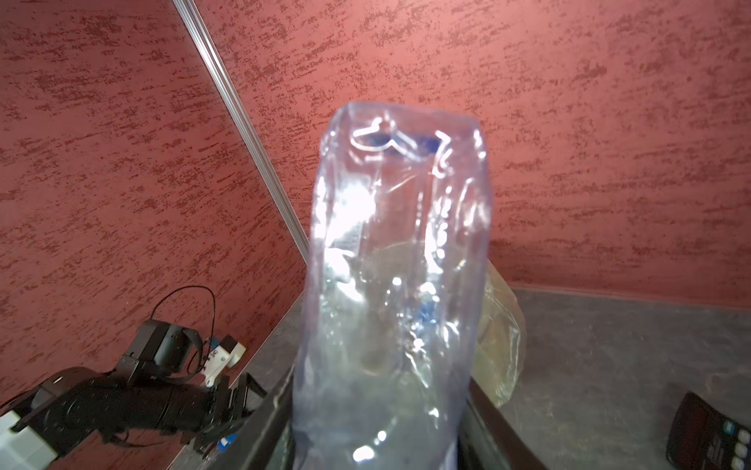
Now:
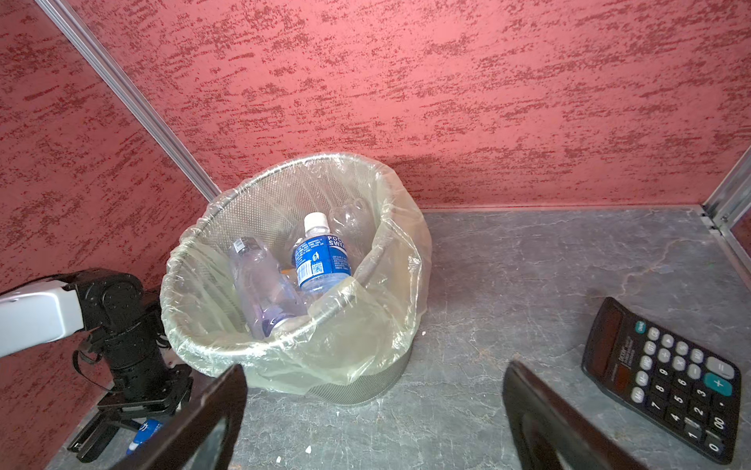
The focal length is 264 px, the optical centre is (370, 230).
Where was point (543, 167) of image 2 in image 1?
[612, 260]
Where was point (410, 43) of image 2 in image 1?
[493, 161]
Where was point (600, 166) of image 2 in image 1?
[670, 265]
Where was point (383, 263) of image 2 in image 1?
[491, 327]
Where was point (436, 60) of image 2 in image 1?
[513, 173]
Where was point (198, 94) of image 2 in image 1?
hidden
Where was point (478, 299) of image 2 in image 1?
[552, 375]
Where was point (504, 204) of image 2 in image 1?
[573, 288]
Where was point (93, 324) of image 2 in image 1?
moved
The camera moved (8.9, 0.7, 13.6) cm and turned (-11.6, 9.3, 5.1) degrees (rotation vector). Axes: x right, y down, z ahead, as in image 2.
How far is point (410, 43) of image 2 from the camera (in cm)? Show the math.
Same point in image 1: (493, 161)
Lens distortion: small, but non-square pixels can throw off triangulation
Depth by eye ≈ 42.2 cm
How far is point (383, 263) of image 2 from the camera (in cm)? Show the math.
Same point in image 1: (491, 327)
Lens distortion: small
Without the rotation = (491, 327) rotated by (11.6, -9.3, -5.1) degrees = (443, 258)
Shift in x = 443 - 383 = 60 px
Pixels from centre = 443 - 370 = 73 px
Depth = (focal length · move right - pixels from centre · move ahead) / shift = (264 · 8.9 - 73 · 13.6) / 60 = (2349.6 - 992.8) / 60 = 1356.8 / 60 = 22.6 cm
